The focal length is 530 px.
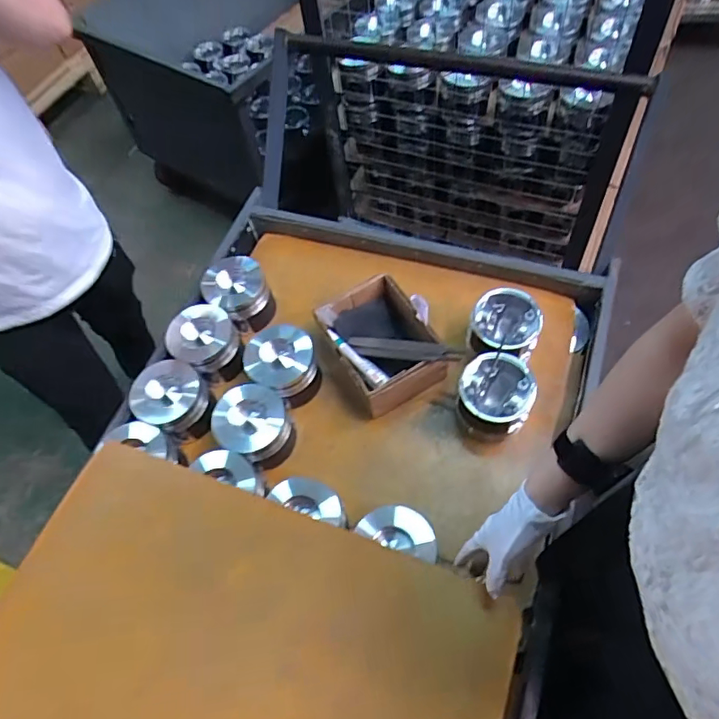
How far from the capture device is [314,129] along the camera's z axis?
1699 mm

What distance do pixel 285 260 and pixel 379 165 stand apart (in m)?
0.512

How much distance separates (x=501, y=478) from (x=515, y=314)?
0.899ft

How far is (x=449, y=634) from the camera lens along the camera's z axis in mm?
633

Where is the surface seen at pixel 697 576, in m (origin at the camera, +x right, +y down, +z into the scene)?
(0.189, 0.121, 0.296)

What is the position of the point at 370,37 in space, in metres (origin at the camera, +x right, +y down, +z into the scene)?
(0.027, -0.794, 1.304)

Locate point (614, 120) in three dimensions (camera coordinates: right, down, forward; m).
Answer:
(0.492, -0.461, 1.019)

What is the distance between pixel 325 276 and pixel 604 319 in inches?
21.17

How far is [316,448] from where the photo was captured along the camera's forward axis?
881mm

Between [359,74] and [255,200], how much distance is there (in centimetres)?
39.4

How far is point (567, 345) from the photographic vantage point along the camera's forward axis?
980 millimetres

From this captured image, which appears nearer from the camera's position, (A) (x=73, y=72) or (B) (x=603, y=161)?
(B) (x=603, y=161)

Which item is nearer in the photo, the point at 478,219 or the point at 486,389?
the point at 486,389

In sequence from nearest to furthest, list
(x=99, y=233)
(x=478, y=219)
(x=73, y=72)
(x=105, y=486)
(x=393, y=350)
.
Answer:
(x=105, y=486)
(x=393, y=350)
(x=99, y=233)
(x=478, y=219)
(x=73, y=72)

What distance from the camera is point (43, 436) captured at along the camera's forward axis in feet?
5.530

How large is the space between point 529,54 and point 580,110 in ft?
0.585

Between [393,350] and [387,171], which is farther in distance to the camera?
[387,171]

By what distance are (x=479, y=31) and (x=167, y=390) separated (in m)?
0.983

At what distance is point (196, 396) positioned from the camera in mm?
907

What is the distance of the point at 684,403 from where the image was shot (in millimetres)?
320

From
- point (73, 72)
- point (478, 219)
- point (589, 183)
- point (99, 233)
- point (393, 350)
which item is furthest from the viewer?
point (73, 72)

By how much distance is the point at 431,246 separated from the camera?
4.938 ft

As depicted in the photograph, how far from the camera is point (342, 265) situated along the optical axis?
1.098 meters
